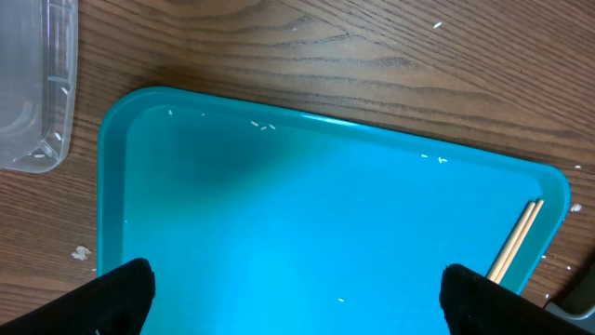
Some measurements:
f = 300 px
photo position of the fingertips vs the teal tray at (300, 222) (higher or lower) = lower
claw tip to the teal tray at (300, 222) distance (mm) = 179
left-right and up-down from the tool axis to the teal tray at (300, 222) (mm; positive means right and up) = [3, -93]
